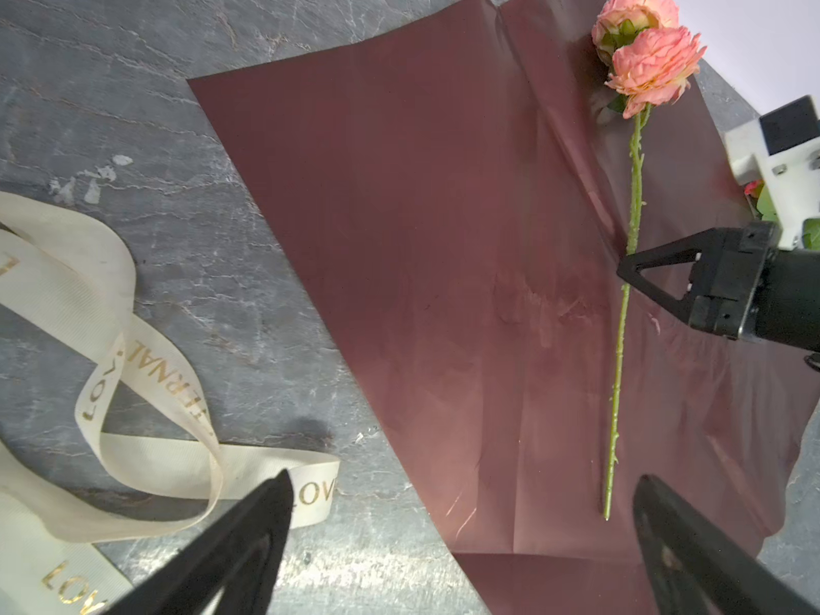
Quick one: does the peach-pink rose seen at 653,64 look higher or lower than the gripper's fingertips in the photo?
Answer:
Higher
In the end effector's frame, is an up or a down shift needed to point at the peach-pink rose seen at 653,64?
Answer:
Up
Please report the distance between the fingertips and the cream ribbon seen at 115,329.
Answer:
Roughly 0.185m
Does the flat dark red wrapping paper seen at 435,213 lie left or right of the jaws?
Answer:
Left
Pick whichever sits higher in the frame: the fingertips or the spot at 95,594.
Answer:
The fingertips
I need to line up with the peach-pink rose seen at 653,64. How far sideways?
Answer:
Right 0.171m
